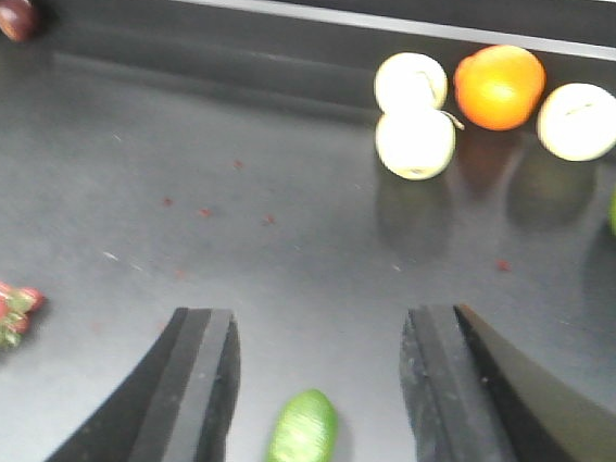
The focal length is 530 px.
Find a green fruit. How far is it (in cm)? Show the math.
Position in the image: (300, 452)
Endpoints: (274, 429), (334, 444)
Apparent size = √((334 − 274)² + (444 − 429)²) = 62 px
Actual size ≈ 4.6 cm
Distance = focal length × actual size / apparent size = 530 × 4.6 / 62 = 39.3 cm
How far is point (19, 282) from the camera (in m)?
0.547
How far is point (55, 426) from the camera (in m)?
0.457
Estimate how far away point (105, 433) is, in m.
0.076
